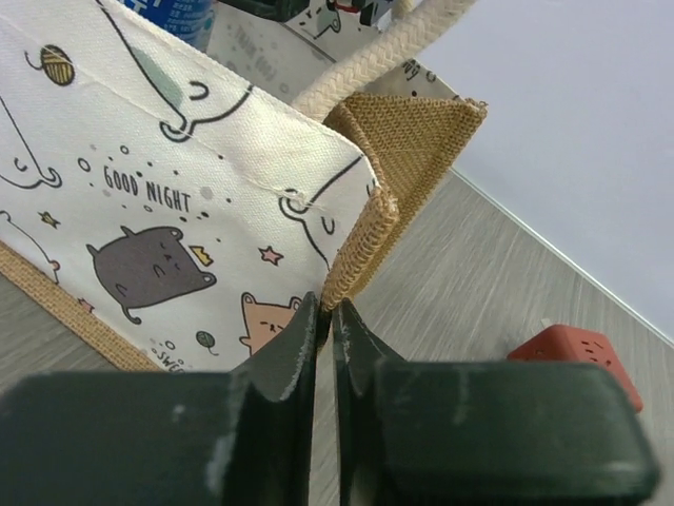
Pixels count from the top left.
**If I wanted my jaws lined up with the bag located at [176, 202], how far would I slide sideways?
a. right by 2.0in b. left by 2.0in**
b. left by 2.0in

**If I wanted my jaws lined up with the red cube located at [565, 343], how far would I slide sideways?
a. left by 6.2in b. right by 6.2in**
b. right by 6.2in

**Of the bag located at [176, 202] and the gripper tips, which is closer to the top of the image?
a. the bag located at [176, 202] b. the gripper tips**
a. the bag located at [176, 202]

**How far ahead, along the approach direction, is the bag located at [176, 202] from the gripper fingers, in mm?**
21mm

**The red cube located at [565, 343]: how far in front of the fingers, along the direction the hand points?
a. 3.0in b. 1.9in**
b. 1.9in

